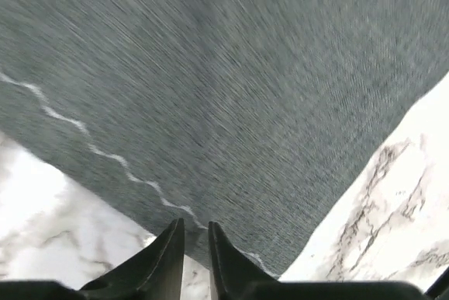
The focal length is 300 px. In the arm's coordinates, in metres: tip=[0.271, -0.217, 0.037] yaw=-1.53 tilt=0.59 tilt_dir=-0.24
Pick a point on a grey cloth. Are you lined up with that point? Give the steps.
Grey cloth: at (252, 106)
Where the gripper would land: (190, 218)
Offset right in the picture: about 0.031 m
Offset up in the picture: about 0.057 m
Picture right, in the arm's axes = (cos(yaw), sin(yaw)) = (cos(-1.53), sin(-1.53)) = (0.041, -0.999)
Picture up, in the arm's axes = (-sin(yaw), cos(yaw)) = (0.999, 0.041)
Move = offset right * picture right + offset up * picture up = 0.031 * (0.041, -0.999) + 0.057 * (0.999, 0.041) = (0.058, -0.029) m
Target = tip + move = (0.271, -0.217) + (0.058, -0.029) = (0.329, -0.246) m
Length of the move = sqrt(0.058^2 + (-0.029)^2) = 0.065 m
Lined up (within 0.02 m)? 0.065 >= 0.02, so no
